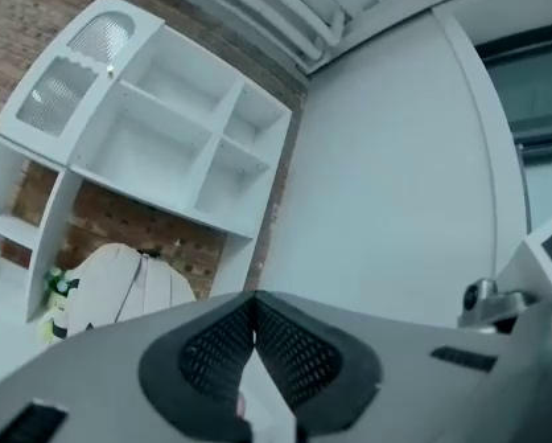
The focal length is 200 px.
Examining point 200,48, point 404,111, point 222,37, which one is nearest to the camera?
point 200,48

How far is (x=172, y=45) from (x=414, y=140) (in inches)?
42.77

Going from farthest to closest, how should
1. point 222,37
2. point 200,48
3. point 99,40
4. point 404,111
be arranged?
point 222,37 → point 404,111 → point 200,48 → point 99,40

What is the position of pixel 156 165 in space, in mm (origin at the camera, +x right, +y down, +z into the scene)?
(-511, -230, 742)

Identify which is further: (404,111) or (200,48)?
(404,111)

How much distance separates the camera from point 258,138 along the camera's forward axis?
102.5cm

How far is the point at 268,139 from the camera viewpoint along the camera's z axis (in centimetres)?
93.1

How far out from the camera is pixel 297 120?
1.364 metres

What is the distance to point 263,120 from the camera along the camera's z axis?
38.40 inches

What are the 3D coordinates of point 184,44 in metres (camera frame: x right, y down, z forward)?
(-0.358, -0.704, 0.563)

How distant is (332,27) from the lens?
37.55 inches

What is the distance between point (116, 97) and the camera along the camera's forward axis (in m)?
0.488

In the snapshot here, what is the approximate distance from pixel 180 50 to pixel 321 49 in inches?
37.86

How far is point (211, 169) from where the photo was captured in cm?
89.6

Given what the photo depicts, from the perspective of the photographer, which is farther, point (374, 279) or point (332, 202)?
point (332, 202)

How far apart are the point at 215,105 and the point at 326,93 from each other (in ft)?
2.683

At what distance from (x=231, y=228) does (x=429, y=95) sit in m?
1.020

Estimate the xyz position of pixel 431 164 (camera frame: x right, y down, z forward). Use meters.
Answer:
(0.588, -0.195, 0.640)

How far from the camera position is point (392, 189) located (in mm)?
747

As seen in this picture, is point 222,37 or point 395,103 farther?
point 222,37

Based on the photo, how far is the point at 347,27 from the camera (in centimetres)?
101.4

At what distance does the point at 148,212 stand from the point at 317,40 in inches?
59.37

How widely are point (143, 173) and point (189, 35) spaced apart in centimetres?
91.3
